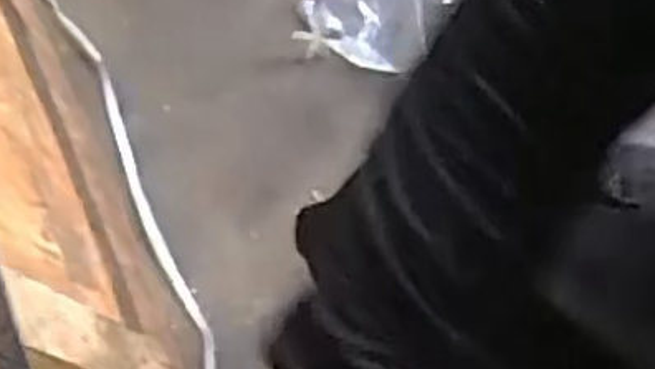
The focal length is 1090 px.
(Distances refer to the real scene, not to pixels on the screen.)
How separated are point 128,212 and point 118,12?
9.11 inches

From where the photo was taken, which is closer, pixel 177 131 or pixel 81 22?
pixel 177 131

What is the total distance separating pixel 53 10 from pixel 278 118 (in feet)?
0.971

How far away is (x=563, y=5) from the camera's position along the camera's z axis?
35.9 centimetres

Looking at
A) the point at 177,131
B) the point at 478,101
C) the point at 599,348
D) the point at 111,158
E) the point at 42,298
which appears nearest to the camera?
the point at 478,101

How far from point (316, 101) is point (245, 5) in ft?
0.553

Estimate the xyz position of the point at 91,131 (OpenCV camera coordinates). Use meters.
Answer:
(-0.231, -0.051, 1.125)

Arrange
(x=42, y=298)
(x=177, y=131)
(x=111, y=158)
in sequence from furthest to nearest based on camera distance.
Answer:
(x=111, y=158) → (x=177, y=131) → (x=42, y=298)

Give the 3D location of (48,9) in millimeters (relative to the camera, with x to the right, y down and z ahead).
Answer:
(-284, -179, 1183)

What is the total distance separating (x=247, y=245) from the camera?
3.350ft

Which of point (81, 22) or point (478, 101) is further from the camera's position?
point (81, 22)

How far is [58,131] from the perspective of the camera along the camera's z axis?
3.449 feet

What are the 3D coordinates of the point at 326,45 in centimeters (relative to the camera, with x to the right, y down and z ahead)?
(0.0, -12.9, 103.4)

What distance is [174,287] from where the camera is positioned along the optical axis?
1056 mm

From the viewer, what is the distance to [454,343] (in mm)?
346

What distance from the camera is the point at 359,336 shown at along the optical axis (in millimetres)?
347

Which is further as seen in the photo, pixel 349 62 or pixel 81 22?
pixel 81 22

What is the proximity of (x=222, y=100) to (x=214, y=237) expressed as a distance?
0.131m

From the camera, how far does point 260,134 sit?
1.044m

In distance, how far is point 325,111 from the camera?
1.056 m

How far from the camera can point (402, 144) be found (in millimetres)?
352

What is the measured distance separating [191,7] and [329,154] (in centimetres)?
24.5

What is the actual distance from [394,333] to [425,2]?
74.1 centimetres
